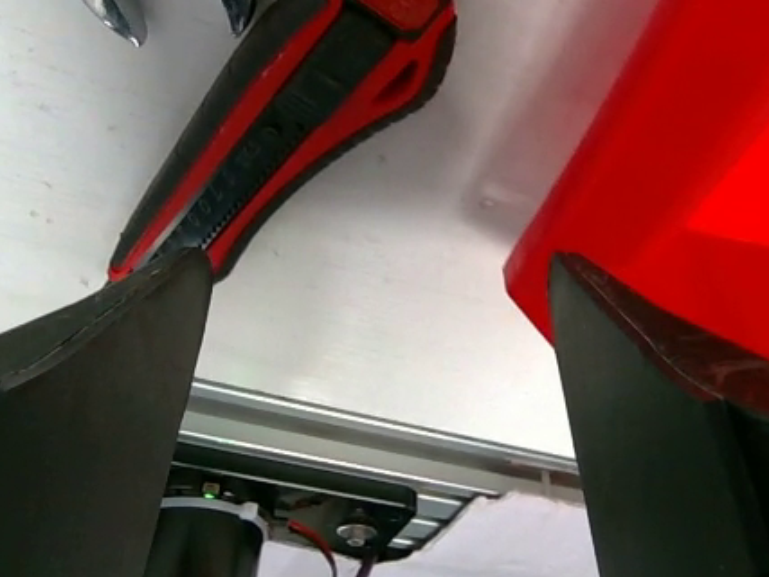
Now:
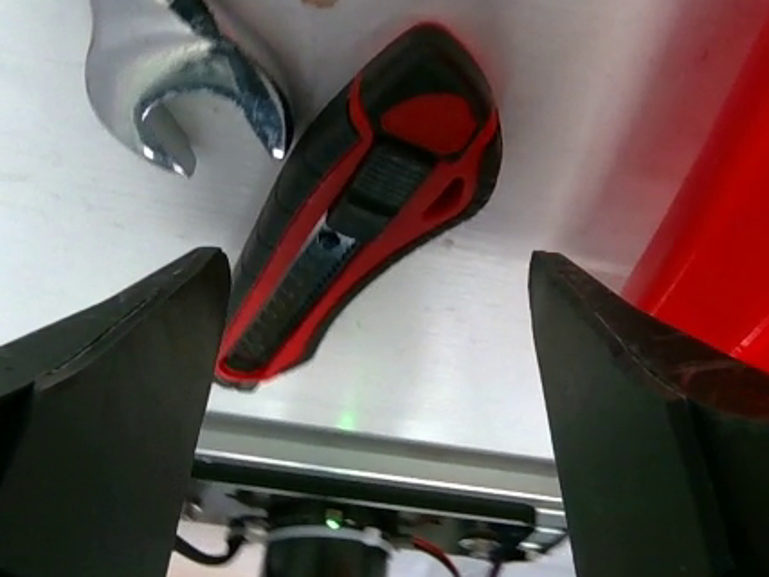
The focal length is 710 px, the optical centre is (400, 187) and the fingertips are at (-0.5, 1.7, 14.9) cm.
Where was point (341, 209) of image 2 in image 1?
[293, 87]
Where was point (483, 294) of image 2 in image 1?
[405, 224]
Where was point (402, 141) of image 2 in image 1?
[368, 11]
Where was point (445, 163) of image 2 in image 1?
[404, 42]
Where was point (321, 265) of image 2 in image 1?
[262, 153]
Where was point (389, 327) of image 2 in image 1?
[305, 257]
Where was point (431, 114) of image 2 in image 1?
out of view
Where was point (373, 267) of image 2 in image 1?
[312, 163]
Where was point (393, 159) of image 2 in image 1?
[356, 32]
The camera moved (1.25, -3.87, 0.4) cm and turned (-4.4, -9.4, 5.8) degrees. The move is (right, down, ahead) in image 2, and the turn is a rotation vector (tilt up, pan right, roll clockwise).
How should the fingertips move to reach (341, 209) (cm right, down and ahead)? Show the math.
Match in image 1: (293, 87)
Lens distortion: small
Without the rotation = (293, 87) rotated by (4.4, 9.4, -5.8) degrees = (397, 38)
Parallax in y = 38 - 209 = -171 px
Pixels from centre = 38 - 187 = -149 px
Depth = (focal length * move down - pixels from centre * move ahead) / parallax = (710 * (-3.87) - (-149) * 0.4) / (-171) = (-2747.7 - (-59.6)) / (-171) = -2688.1 / (-171) = 15.7 cm
Right of the camera = (x - centre x) * depth / focal length = (341 - 400) * 15.7 / 710 = -1.3 cm
Down from the camera = (y - centre y) * depth / focal length = (209 - 187) * 15.7 / 710 = 0.5 cm
From the fingertips = (right, down, depth) - fingertips = (-1.3, 0.5, 15.7) - (-0.5, 1.7, 14.9) = (-0.8, -1.2, 0.8) cm
Between the fingers? maybe
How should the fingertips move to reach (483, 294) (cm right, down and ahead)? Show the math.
Match in image 1: (405, 224)
Lens distortion: small
Without the rotation = (405, 224) rotated by (4.4, 9.4, -5.8) degrees = (523, 163)
Parallax in y = 163 - 294 = -131 px
Pixels from centre = 163 - 187 = -24 px
Depth = (focal length * move down - pixels from centre * move ahead) / parallax = (710 * (-3.87) - (-24) * 0.4) / (-131) = (-2747.7 - (-9.6)) / (-131) = -2738.1 / (-131) = 20.9 cm
Right of the camera = (x - centre x) * depth / focal length = (483 - 400) * 20.9 / 710 = 2.4 cm
Down from the camera = (y - centre y) * depth / focal length = (294 - 187) * 20.9 / 710 = 3.1 cm
From the fingertips = (right, down, depth) - fingertips = (2.4, 3.1, 20.9) - (-0.5, 1.7, 14.9) = (2.9, 1.4, 6.0) cm
Between the fingers? no
